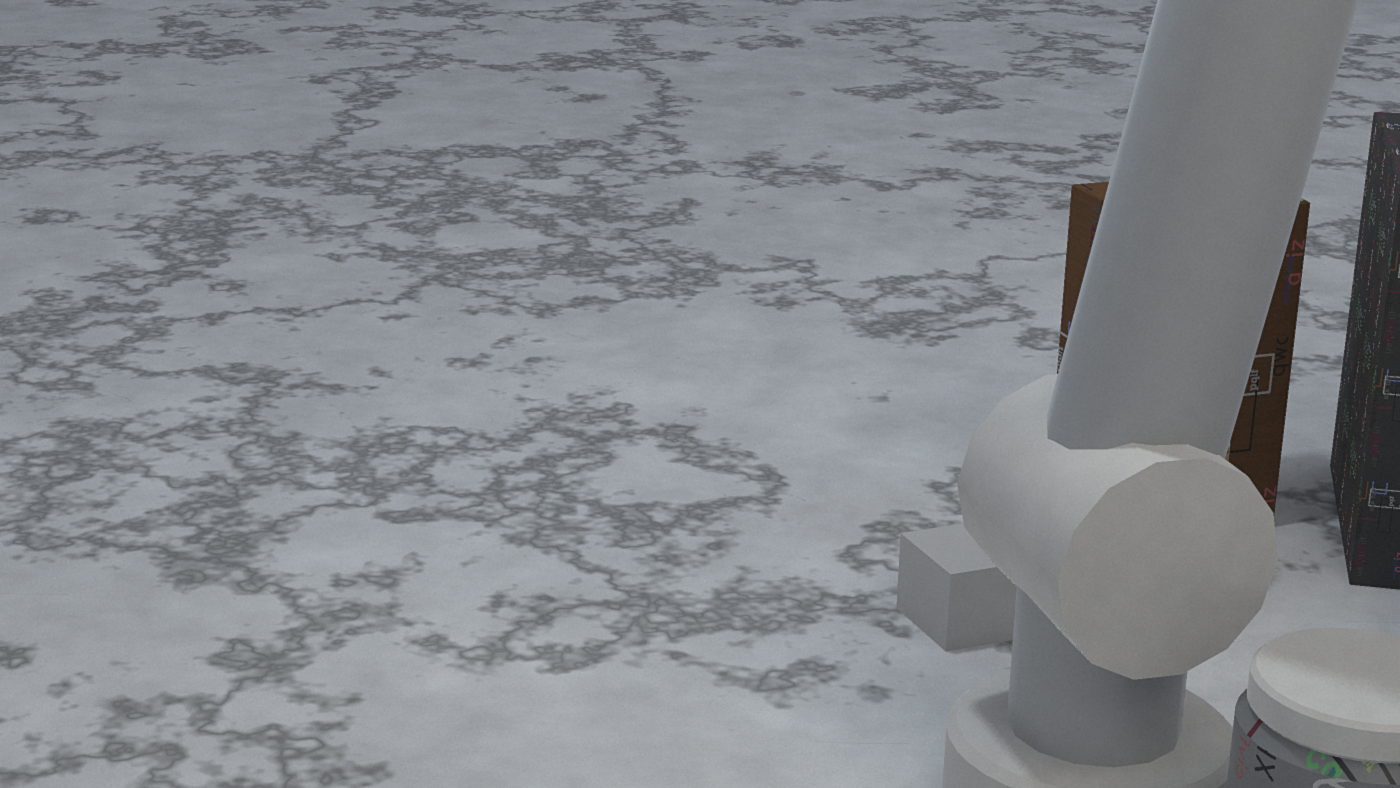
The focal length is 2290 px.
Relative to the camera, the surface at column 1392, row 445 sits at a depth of 1.116 m.
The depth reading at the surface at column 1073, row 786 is 0.879 m.
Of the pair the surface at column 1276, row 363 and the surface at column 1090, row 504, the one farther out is the surface at column 1276, row 363.
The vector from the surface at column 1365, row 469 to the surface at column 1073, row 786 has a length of 0.325 m.
